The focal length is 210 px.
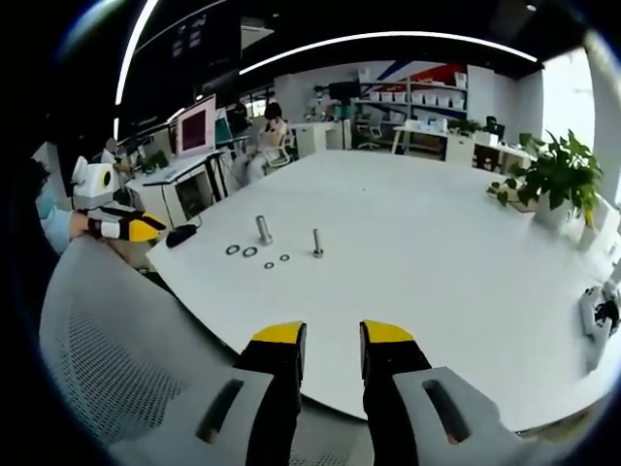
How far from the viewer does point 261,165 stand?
2243 mm

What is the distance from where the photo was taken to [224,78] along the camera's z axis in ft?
4.655

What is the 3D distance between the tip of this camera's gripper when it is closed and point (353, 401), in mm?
153

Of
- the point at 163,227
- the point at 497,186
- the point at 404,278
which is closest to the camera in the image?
the point at 163,227

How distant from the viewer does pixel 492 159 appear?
2.665 m

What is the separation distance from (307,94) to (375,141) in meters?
2.699

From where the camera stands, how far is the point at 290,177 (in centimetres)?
85.0

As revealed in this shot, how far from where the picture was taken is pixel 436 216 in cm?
49.8

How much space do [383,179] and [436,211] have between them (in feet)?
0.931

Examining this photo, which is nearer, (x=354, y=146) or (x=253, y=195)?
(x=253, y=195)

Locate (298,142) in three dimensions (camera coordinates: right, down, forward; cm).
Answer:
(-52.3, -172.7, 369.7)

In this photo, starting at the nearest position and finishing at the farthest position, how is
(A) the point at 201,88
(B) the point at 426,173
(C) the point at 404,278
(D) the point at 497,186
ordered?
(C) the point at 404,278 → (D) the point at 497,186 → (B) the point at 426,173 → (A) the point at 201,88

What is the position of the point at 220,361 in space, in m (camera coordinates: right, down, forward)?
(-0.155, 0.194, 0.229)

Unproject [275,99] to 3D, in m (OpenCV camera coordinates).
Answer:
(-1.606, -4.208, 5.434)

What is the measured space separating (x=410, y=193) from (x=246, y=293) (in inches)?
22.29

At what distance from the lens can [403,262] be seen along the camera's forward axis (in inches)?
14.56

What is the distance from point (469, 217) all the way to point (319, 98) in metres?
5.454

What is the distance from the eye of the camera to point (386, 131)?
4666 mm

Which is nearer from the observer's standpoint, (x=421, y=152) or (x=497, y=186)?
(x=497, y=186)

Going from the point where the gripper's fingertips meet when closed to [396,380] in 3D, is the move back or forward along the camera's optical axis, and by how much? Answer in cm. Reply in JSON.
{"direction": "back", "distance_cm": 7.3}

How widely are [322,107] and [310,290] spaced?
5.409 m

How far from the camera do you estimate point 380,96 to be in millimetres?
4570

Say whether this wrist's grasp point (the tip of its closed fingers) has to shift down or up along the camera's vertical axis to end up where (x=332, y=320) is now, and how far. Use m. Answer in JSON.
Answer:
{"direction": "down", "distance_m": 0.077}

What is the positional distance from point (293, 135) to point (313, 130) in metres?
0.499

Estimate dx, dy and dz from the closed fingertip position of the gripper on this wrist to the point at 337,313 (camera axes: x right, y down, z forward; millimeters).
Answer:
(7, 69, 165)

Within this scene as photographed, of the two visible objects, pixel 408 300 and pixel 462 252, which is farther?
pixel 462 252

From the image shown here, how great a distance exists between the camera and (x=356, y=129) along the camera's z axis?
4.825 m
